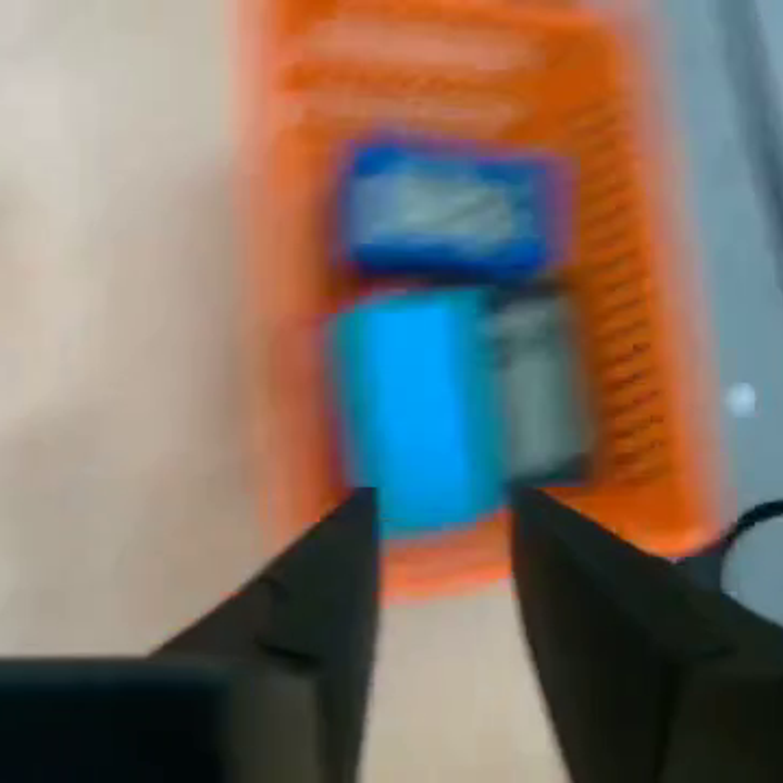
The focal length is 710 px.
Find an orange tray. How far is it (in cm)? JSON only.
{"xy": [518, 77], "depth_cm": 21.7}
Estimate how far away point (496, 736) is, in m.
0.215
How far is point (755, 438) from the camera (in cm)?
133.2
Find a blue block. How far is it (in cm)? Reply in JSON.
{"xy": [418, 405], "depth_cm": 18.8}
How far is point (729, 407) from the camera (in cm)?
132.3
